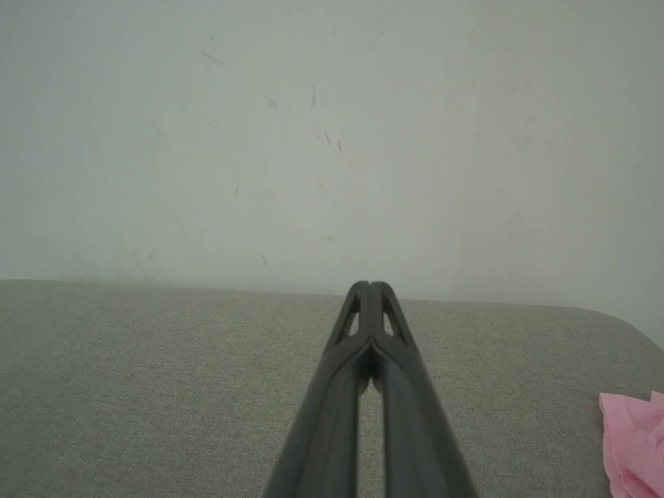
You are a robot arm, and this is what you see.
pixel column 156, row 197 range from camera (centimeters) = 64
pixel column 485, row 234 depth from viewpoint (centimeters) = 53
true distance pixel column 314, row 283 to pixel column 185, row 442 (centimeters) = 39
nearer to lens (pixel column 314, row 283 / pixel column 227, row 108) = pixel column 227, row 108
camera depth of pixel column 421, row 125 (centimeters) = 48
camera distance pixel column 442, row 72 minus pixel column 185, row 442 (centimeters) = 17
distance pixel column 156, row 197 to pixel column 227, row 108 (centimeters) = 22
